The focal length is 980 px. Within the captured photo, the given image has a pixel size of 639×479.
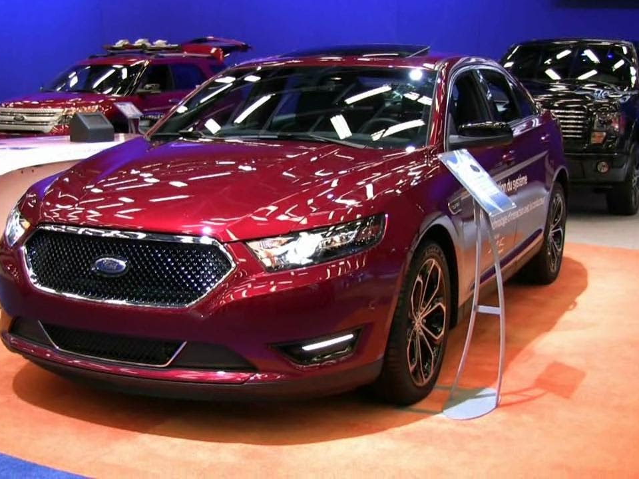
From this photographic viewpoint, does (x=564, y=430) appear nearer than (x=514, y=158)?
Yes

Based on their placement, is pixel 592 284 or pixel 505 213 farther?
pixel 592 284

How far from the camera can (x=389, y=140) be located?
4.45m

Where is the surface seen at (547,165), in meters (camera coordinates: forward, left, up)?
(5.94, -1.37, 0.45)

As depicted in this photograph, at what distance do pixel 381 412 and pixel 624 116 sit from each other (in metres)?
5.56

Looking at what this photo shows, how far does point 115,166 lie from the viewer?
4.29 m

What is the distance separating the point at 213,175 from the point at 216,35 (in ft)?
37.3

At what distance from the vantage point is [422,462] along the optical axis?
3.59 metres

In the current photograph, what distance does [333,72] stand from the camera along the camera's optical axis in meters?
4.93

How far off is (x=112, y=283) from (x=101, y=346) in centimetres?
26

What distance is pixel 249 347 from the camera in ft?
11.5

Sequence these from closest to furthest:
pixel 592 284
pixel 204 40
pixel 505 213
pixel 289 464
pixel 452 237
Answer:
pixel 289 464 → pixel 452 237 → pixel 505 213 → pixel 592 284 → pixel 204 40

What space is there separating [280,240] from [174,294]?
1.42 feet

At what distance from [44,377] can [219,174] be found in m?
1.29

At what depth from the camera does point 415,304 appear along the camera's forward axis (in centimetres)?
401

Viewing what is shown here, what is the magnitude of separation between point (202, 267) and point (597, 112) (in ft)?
19.7

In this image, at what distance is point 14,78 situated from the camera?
1689 centimetres

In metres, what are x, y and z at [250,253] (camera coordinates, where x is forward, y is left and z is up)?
(3.52, 0.25, -0.05)

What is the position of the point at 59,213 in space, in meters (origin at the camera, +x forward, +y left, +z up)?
(3.84, 1.02, 0.10)

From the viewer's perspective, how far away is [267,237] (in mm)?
3542

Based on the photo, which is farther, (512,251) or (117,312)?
(512,251)

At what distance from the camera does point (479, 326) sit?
5.44m

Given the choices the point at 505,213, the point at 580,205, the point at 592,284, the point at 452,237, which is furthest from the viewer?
the point at 580,205
